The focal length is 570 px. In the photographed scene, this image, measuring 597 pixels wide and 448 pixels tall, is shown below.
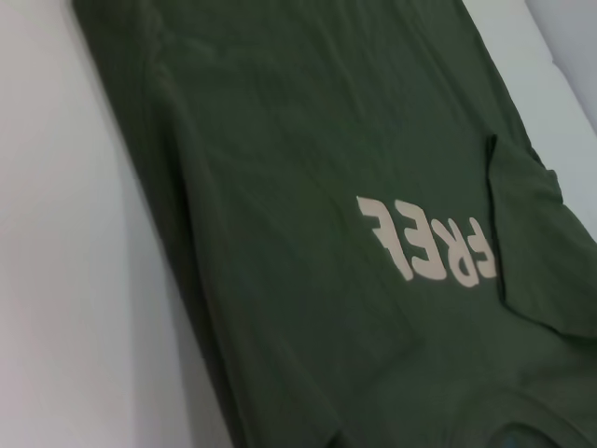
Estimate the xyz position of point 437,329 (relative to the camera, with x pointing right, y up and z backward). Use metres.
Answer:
(0.083, -0.058, -0.328)

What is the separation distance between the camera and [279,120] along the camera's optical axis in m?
0.315

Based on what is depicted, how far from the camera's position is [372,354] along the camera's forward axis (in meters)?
0.277

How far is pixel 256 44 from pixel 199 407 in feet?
0.698

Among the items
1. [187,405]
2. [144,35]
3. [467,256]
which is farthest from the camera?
[467,256]

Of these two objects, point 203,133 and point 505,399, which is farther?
point 505,399

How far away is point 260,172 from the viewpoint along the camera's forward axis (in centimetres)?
28.2

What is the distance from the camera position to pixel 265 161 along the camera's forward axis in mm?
290

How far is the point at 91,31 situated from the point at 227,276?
0.396 feet

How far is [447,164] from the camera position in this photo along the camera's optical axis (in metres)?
0.438

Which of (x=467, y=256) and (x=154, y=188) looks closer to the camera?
(x=154, y=188)

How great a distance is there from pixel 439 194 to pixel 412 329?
132 mm

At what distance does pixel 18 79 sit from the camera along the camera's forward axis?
0.215 metres

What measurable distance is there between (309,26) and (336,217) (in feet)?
0.492

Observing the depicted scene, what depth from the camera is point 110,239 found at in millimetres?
213

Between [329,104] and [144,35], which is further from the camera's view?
[329,104]

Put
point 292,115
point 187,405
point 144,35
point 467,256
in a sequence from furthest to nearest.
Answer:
point 467,256 > point 292,115 > point 144,35 > point 187,405

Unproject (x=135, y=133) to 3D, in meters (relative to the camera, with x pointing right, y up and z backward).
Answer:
(-0.065, 0.039, -0.239)

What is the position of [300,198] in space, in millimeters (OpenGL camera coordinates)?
(5, 15, -296)

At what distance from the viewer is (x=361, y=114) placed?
1.254 ft

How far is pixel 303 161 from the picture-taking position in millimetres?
312

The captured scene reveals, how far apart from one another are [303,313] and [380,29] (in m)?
0.293

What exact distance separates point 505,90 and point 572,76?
1.235ft
